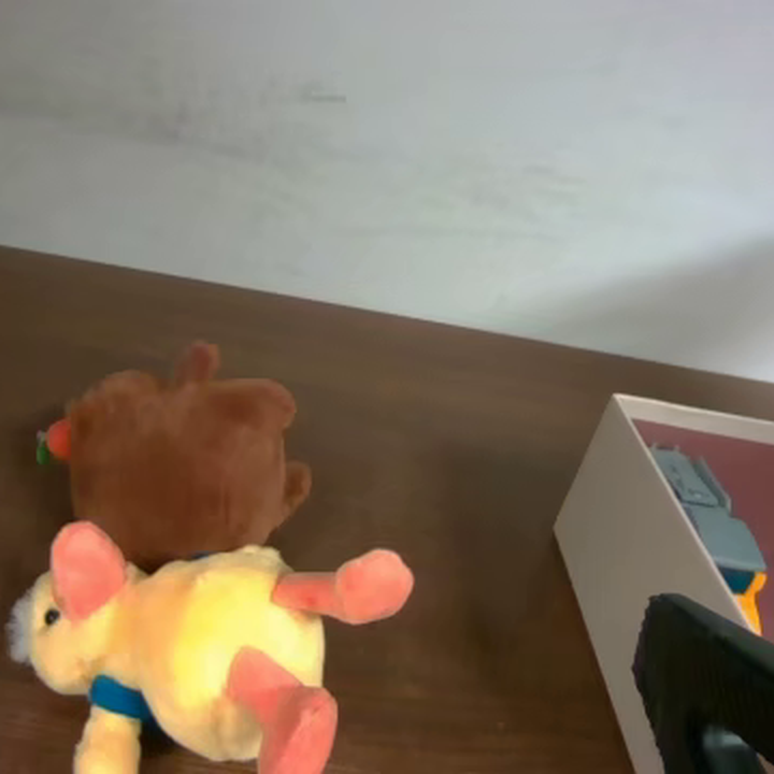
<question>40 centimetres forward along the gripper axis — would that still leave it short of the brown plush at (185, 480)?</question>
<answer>nope</answer>
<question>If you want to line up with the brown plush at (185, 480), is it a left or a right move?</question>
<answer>left</answer>
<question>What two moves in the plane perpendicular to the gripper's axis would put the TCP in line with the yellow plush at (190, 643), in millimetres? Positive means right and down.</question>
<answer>[-38, 97]</answer>
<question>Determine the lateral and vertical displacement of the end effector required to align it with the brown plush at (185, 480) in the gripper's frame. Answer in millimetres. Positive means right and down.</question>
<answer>[-52, 89]</answer>
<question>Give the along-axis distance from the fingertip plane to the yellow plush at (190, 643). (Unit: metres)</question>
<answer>0.091</answer>
